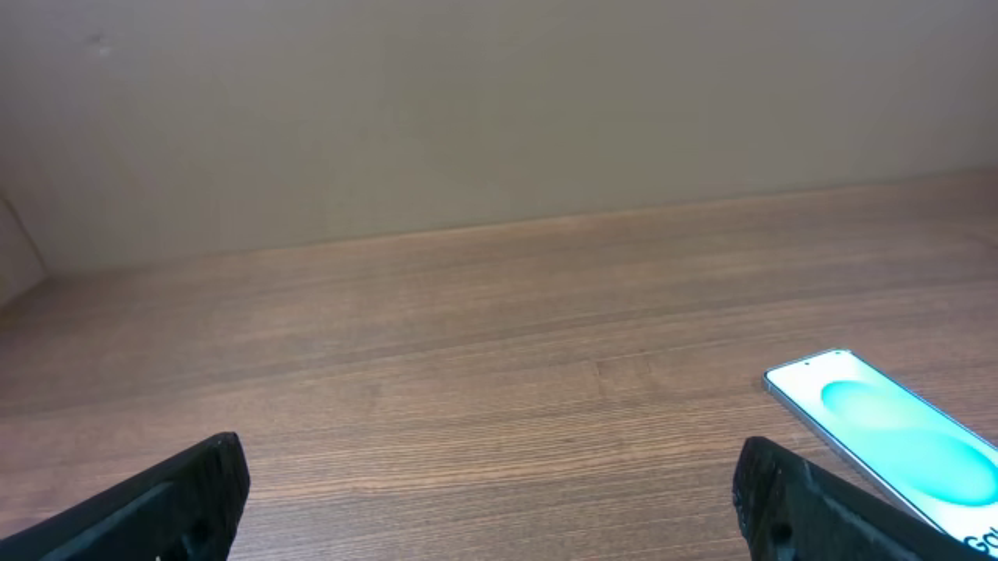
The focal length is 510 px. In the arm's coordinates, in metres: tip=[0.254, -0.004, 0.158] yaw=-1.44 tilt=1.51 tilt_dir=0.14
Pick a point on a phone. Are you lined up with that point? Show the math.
Phone: pixel (927, 460)
Going straight down, the gripper lands: below the picture
Offset right in the picture ≈ 0.220 m
Offset up in the picture ≈ 0.125 m
Picture right, in the arm's axes = (cos(yaw), sin(yaw)) = (cos(-1.44), sin(-1.44)) = (0.130, -0.991)
Picture up, in the arm's axes = (-sin(yaw), cos(yaw)) = (0.991, 0.130)
Move = offset right × picture right + offset up × picture up = 0.220 × (0.130, -0.991) + 0.125 × (0.991, 0.130) = (0.152, -0.202) m
Goal = tip + move = (0.254, -0.004) + (0.152, -0.202) = (0.406, -0.206) m
Length of the move = √(0.152² + (-0.202)²) = 0.253 m
Lined up (within 0.02 m)? 0.253 ≥ 0.02, so no
